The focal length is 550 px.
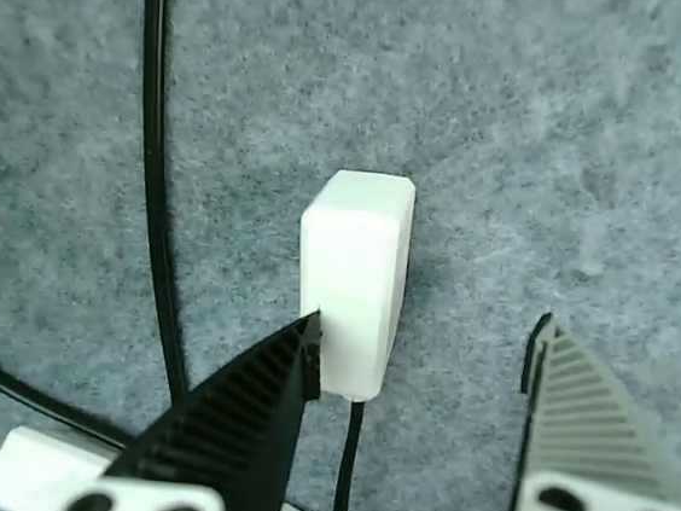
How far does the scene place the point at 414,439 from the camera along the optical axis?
0.16 metres

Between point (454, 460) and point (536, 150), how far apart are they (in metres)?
0.09

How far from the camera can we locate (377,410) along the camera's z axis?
15.5cm

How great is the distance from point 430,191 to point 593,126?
0.04m

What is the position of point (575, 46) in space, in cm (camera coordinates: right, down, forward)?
(4.9, -4.4, 11.5)

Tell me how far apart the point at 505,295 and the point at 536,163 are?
0.110ft

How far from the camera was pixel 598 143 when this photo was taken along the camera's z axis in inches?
4.81

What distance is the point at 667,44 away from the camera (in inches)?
4.48

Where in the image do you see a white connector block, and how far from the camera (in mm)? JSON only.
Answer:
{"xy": [355, 278], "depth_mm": 121}

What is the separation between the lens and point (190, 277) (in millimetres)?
145

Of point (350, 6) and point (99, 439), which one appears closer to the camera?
point (350, 6)

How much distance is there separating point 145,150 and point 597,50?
10.3cm

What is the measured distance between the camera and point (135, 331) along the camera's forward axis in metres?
0.15

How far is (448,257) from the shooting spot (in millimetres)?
135

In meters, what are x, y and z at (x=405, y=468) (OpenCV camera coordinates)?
(0.019, 0.062, 0.162)

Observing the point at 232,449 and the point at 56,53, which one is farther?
the point at 56,53

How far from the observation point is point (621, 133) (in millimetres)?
121

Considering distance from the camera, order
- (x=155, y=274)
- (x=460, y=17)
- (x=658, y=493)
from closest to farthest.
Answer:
(x=658, y=493)
(x=460, y=17)
(x=155, y=274)
